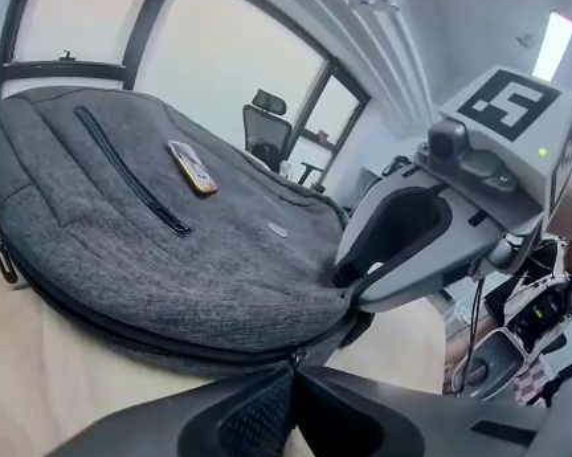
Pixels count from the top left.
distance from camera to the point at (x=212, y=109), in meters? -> approx. 1.517 m
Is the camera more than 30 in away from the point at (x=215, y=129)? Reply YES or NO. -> YES
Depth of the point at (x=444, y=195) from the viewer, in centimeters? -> approx. 11.8 cm
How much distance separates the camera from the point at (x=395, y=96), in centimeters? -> approx. 226.3 cm
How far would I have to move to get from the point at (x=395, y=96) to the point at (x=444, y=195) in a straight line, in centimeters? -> approx. 304.0 cm
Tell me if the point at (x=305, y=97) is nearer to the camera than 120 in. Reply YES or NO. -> YES
